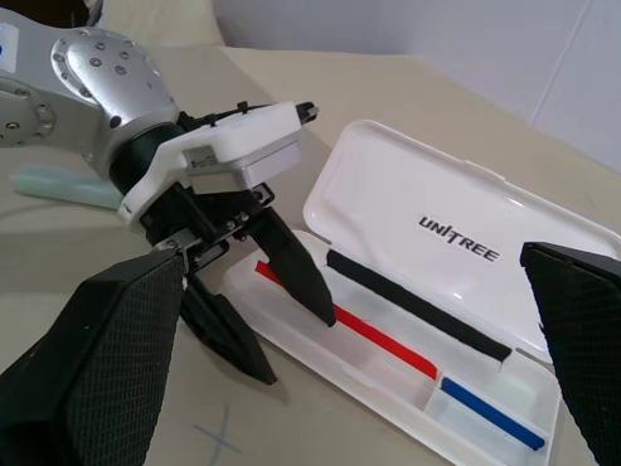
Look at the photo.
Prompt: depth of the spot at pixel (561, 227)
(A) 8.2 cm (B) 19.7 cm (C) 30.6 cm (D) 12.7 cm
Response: C

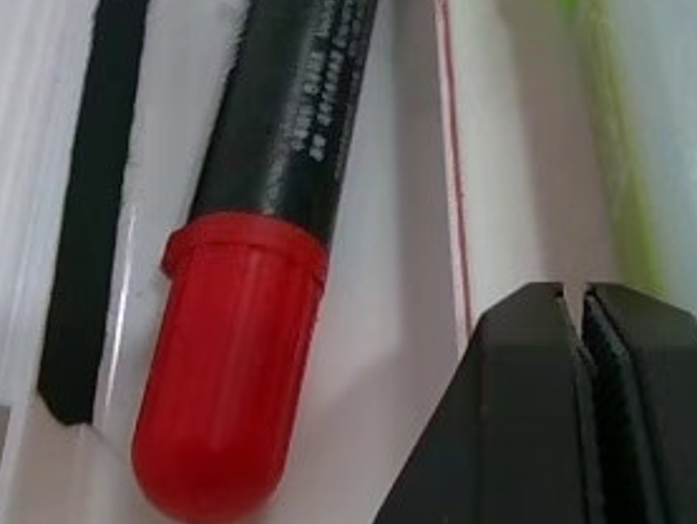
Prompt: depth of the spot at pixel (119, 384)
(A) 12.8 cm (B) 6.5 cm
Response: A

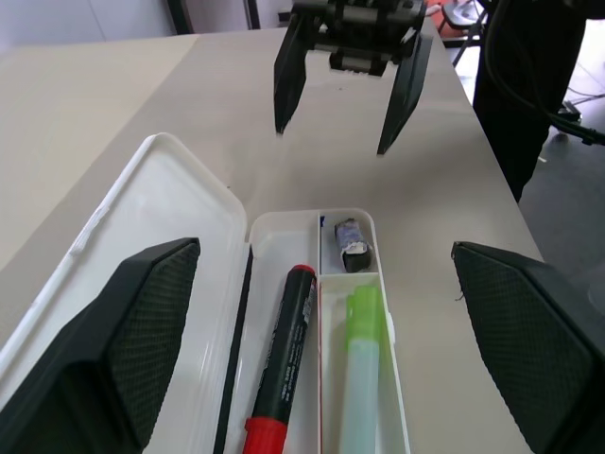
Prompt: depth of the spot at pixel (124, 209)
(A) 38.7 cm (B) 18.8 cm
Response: B

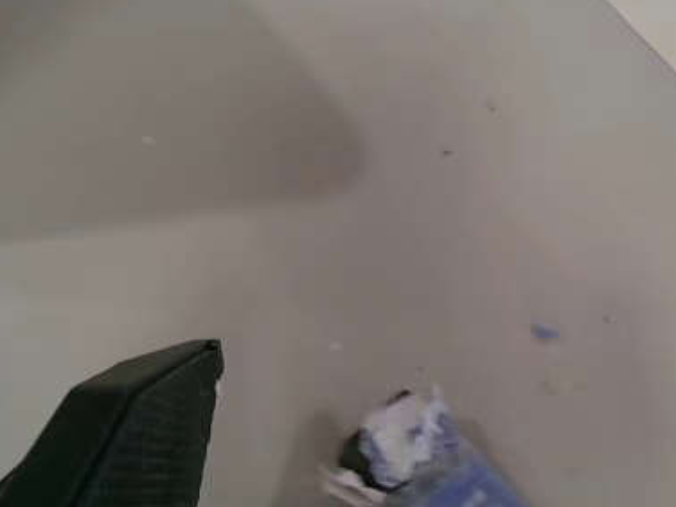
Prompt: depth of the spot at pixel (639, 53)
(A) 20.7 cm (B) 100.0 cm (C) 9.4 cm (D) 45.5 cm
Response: A

